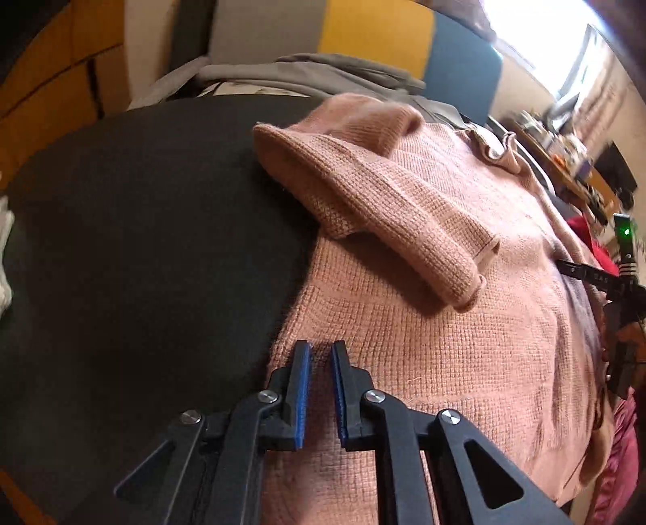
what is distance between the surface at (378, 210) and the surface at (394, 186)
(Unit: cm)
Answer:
2.7 cm
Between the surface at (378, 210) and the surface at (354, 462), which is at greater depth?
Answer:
The surface at (378, 210)
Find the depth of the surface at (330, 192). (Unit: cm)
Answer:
15.7 cm
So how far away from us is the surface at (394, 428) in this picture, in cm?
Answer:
6.4 cm
